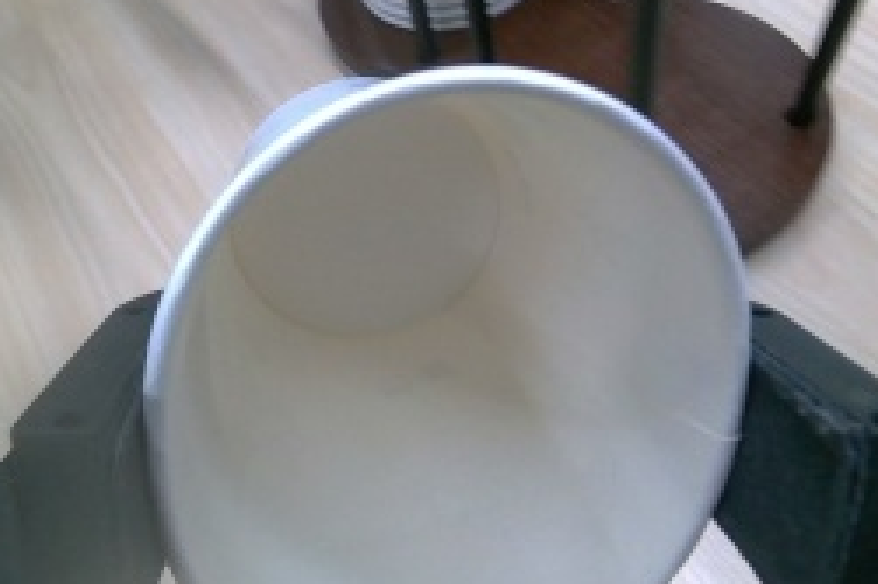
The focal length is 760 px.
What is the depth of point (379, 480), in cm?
10.9
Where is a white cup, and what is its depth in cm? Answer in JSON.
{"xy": [445, 375], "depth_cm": 13.8}
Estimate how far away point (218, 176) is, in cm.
28.2
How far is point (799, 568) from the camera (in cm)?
7.4
